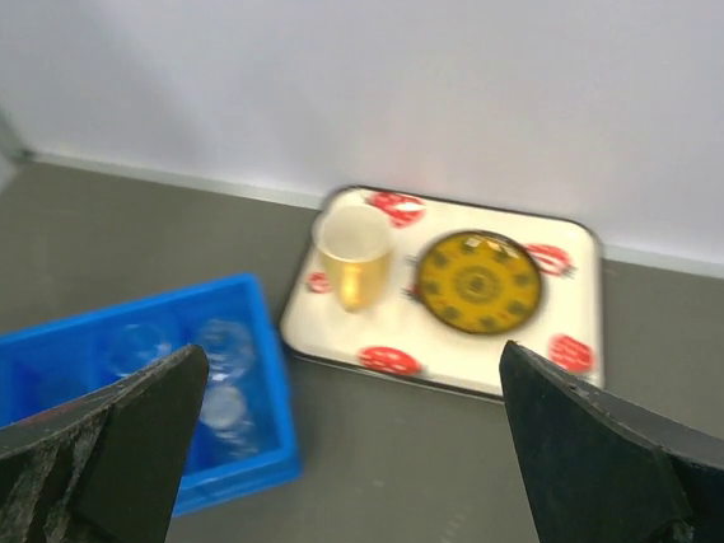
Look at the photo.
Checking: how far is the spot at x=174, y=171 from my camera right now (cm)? about 74.6 cm
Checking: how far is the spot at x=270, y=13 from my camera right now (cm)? about 52.5 cm
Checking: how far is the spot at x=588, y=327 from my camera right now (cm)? about 55.2 cm
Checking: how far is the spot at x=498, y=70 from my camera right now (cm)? about 51.3 cm
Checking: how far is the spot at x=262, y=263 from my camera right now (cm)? about 63.0 cm
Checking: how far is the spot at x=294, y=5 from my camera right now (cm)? about 51.3 cm
